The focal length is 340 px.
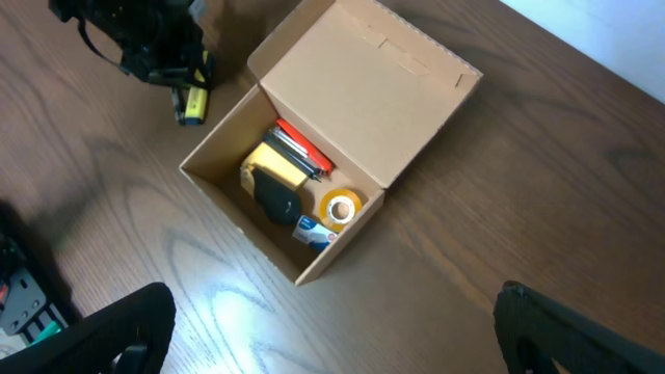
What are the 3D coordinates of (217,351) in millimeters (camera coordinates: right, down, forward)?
(-144, 214, 431)

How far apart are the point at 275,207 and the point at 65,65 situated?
460mm

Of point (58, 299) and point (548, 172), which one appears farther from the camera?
point (58, 299)

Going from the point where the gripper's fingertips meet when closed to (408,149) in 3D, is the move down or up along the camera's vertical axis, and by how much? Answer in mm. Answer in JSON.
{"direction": "up", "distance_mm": 72}

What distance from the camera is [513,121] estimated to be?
444 mm

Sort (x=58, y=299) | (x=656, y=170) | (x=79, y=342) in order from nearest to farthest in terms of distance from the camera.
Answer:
1. (x=79, y=342)
2. (x=656, y=170)
3. (x=58, y=299)

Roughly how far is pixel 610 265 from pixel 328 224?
33.6cm

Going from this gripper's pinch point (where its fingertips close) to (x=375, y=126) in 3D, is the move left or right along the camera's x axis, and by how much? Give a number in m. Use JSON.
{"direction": "right", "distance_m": 0.049}

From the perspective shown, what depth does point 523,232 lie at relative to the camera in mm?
413

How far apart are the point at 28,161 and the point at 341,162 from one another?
509 millimetres

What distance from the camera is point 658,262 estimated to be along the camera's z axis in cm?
38.7

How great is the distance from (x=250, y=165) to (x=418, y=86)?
0.24 meters

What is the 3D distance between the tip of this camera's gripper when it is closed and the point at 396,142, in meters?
0.28

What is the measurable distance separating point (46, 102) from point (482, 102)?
684 mm

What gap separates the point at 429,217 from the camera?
17.00 inches

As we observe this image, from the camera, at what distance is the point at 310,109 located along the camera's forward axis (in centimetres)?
37.3

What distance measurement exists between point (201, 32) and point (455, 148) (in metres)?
0.36

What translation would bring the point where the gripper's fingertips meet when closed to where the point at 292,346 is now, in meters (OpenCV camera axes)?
(-0.046, 0.167, 0.325)

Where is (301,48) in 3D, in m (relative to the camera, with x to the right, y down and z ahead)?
(-0.032, -0.157, 0.385)

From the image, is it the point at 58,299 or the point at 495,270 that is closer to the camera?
the point at 495,270

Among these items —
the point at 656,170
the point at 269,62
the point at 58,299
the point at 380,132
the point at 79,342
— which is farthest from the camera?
the point at 58,299

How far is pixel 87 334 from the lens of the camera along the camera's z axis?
0.221 feet

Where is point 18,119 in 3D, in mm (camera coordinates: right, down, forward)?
(-515, -108, 553)

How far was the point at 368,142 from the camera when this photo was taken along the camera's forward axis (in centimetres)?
35.6

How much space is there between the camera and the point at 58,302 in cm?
46.2

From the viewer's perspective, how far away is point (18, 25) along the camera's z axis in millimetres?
596
